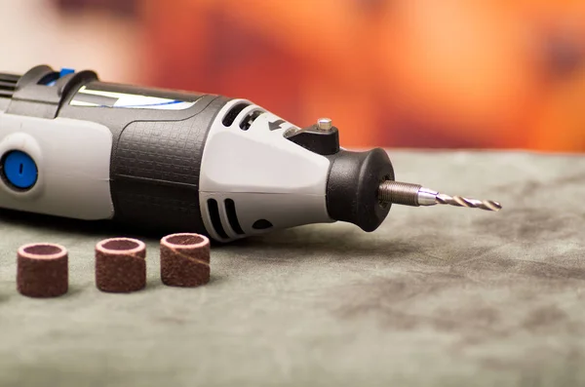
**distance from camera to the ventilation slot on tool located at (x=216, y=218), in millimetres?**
390mm

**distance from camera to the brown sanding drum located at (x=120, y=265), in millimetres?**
358mm

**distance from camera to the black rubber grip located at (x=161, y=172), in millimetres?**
385mm

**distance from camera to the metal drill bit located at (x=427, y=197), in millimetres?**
381mm

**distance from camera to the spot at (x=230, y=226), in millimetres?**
391mm

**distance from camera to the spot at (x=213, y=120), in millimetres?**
388mm

